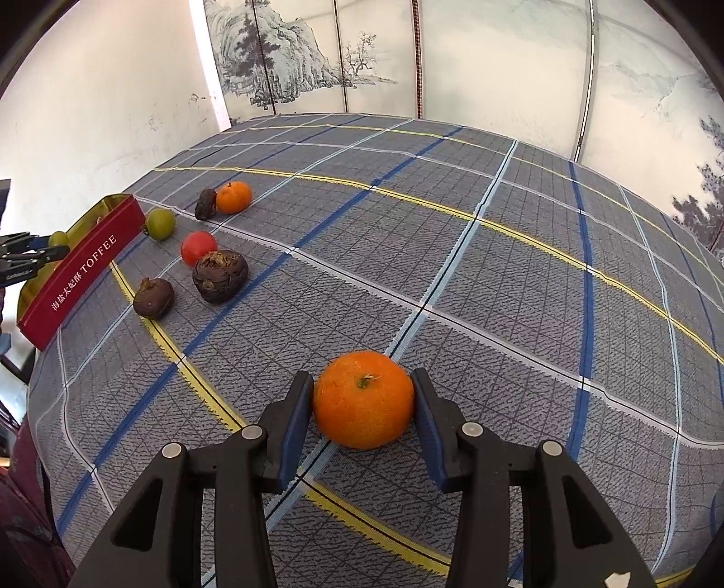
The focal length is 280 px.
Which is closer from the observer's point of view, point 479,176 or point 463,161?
point 479,176

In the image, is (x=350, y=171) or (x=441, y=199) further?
(x=350, y=171)

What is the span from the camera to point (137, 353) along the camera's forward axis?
0.149 meters

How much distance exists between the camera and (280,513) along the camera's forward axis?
0.092 metres

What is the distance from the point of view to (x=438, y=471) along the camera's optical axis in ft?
0.212

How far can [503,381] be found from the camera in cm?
12.4

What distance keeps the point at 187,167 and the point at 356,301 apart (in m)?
0.503

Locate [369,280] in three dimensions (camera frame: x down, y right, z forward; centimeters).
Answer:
(-1.8, 0.6, 17.3)

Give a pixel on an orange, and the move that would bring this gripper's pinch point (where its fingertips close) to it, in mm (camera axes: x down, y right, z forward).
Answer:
(364, 398), offset (-5, 0, -34)

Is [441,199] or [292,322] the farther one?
[441,199]

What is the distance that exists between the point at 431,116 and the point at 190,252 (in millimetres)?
828

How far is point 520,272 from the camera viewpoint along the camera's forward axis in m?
0.170

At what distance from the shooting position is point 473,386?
0.124 meters

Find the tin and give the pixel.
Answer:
(81, 275)

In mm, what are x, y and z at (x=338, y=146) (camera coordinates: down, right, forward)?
(-235, -32, 352)

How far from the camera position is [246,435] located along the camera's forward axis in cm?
7.3

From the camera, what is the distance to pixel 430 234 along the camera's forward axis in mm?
200

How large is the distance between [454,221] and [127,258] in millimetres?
343

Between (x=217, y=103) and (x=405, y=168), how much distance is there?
1.885m
